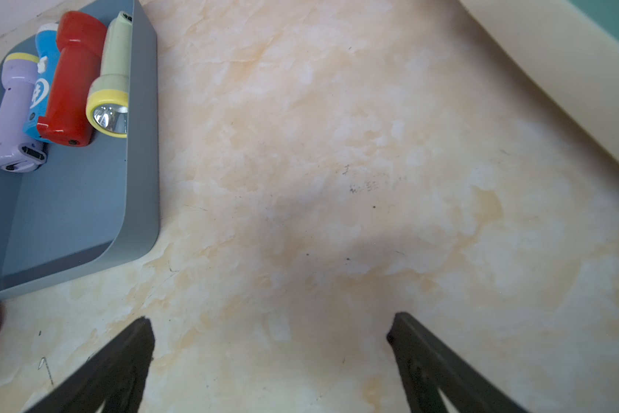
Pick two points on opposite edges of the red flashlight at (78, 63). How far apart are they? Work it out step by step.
Physical span ≈ 12.5 cm
Endpoints: (61, 144), (89, 15)
Apparent span = √((89 − 61)² + (144 − 15)²) = 132 px
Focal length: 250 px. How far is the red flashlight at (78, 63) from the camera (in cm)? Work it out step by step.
Depth = focal length × physical span ÷ apparent span = 250 × 12.5 ÷ 132 = 23.7 cm
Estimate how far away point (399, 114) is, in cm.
17.4
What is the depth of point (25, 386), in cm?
19.1
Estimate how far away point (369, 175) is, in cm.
16.7
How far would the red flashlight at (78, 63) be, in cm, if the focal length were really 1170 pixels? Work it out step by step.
Depth = focal length × physical span ÷ apparent span = 1170 × 12.5 ÷ 132 = 110.8 cm
